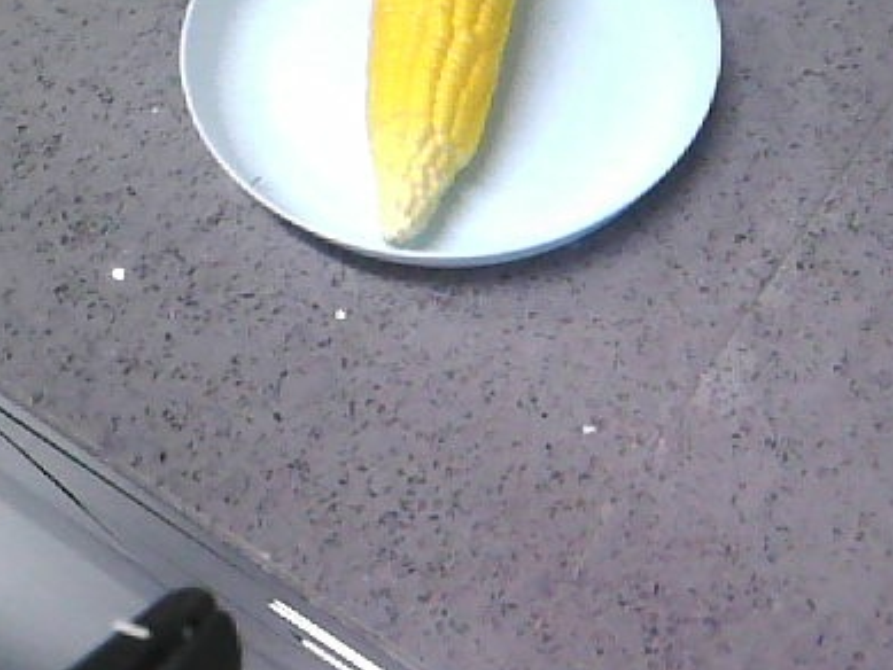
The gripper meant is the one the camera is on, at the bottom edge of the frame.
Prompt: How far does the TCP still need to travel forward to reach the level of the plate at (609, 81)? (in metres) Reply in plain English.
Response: Along the gripper's pointing direction, the plate at (609, 81) lies ahead of the fingertips by 0.316 metres.

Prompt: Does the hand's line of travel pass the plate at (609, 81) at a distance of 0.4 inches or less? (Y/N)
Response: N

